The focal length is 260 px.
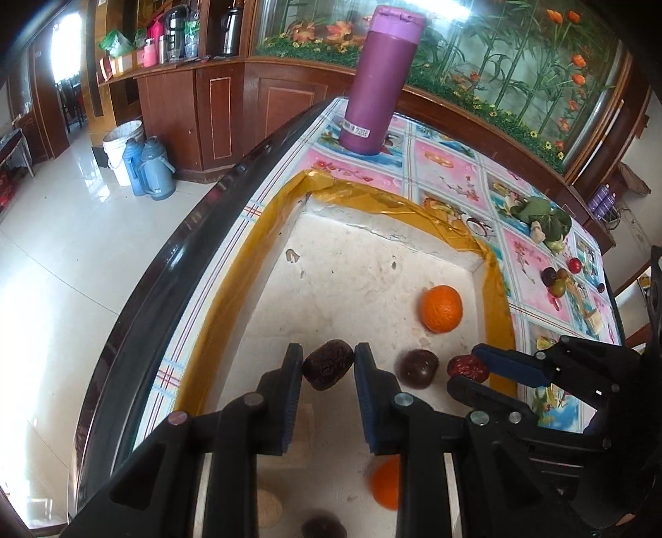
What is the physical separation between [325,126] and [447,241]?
254 millimetres

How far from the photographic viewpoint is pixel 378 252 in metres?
0.211

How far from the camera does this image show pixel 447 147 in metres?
0.373

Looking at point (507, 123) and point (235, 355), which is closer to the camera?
point (235, 355)

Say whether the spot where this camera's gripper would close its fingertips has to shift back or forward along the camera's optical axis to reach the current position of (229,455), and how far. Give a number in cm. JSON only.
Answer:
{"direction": "back", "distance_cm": 7.8}

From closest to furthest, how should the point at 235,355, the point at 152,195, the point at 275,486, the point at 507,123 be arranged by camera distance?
the point at 275,486
the point at 235,355
the point at 507,123
the point at 152,195

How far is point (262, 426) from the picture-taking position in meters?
0.069

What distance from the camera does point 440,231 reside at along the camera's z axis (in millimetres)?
203

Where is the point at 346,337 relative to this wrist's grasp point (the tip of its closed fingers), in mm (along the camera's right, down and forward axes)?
(14, 1, 40)

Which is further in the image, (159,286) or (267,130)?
(267,130)

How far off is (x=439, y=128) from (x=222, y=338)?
4.078 ft

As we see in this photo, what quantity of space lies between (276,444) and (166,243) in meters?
0.198

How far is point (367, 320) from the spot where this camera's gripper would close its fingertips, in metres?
0.058

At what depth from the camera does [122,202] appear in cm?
113.7

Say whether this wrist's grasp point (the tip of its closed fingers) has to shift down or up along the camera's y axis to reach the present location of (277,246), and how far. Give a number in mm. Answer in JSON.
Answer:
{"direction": "up", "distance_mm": 63}

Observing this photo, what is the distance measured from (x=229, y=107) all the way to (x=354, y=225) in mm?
1245

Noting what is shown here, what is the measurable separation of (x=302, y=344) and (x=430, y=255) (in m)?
0.143

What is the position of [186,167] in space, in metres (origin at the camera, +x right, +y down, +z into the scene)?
(-0.812, -0.679, 1.194)

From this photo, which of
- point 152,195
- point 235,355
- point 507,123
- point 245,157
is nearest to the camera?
point 235,355

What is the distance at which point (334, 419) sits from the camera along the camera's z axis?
0.460 feet

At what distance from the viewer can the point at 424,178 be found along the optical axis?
313 millimetres

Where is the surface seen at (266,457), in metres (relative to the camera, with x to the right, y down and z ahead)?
(-0.035, 0.100, 0.119)

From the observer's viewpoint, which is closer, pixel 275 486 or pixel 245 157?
pixel 275 486

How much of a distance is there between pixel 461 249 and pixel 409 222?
5.7 centimetres

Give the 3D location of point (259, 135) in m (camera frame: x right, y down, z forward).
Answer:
(-0.363, -0.801, 1.158)

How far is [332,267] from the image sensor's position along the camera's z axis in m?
0.195

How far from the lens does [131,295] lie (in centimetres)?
16.1
